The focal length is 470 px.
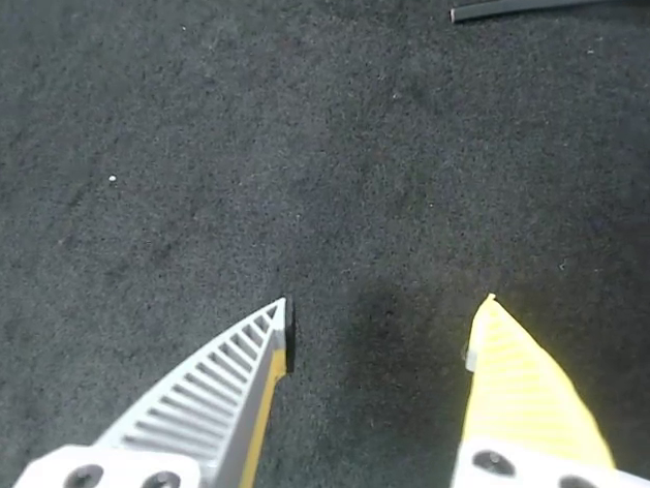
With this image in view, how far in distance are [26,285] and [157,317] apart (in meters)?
0.050

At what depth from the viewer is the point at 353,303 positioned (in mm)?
157

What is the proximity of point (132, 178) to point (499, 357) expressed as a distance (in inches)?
5.25

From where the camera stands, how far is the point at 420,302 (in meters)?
0.155

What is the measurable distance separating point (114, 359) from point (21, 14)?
0.139 metres

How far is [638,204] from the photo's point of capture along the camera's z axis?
0.509ft

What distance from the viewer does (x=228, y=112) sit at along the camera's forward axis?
0.553 ft

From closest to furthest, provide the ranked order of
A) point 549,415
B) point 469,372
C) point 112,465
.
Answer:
point 112,465 < point 549,415 < point 469,372

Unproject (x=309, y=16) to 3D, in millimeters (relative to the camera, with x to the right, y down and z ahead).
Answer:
(-6, -83, 172)

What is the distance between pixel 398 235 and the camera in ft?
0.521

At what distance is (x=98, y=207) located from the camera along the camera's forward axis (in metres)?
0.167

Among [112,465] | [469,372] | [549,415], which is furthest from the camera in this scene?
[469,372]

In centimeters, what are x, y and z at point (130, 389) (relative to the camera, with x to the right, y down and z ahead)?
(-6.5, 4.9, 15.8)

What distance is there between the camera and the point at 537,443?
0.279 ft

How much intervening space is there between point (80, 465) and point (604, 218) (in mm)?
159

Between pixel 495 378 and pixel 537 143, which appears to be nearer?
pixel 495 378

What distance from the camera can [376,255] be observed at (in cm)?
15.8

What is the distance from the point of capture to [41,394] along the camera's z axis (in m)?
0.159

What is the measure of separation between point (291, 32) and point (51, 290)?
126 mm

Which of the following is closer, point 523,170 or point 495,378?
point 495,378

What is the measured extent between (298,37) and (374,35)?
28 millimetres

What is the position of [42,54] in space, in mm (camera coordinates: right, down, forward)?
(-108, -72, 177)
